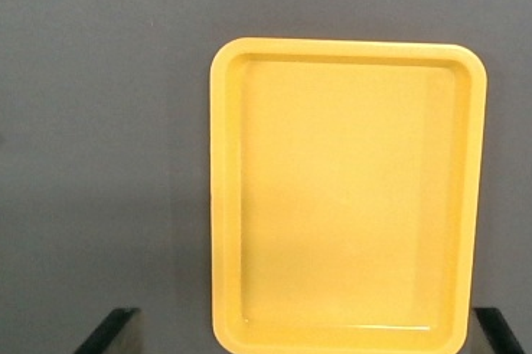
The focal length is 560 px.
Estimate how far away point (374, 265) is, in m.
0.593
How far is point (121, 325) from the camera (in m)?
0.137
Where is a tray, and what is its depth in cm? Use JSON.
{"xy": [346, 143], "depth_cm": 57.0}
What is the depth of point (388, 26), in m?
0.550
